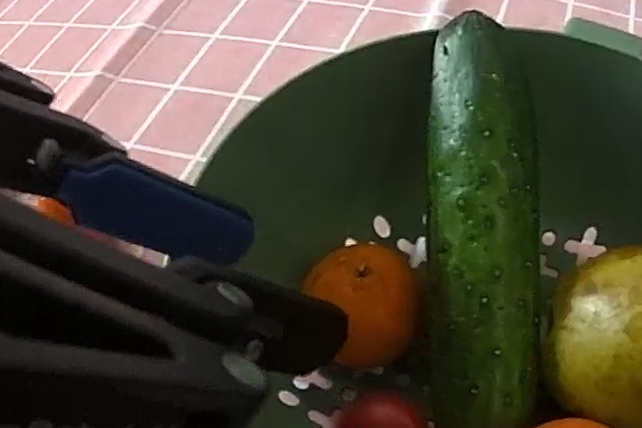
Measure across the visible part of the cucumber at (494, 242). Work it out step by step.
Actual size ≈ 3.5 cm
Edges: (427, 243), (538, 242)
Apparent size = √((538 - 427)² + (243 - 242)²) = 111 px
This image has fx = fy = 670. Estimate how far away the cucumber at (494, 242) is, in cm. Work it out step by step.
Depth = focal length · actual size / apparent size = 670 · 3.5 / 111 = 21.1 cm
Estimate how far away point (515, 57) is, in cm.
20.6
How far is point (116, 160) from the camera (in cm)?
13.3
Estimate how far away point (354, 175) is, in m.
0.241
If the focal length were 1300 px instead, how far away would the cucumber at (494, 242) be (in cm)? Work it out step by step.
Depth = focal length · actual size / apparent size = 1300 · 3.5 / 111 = 41.0 cm
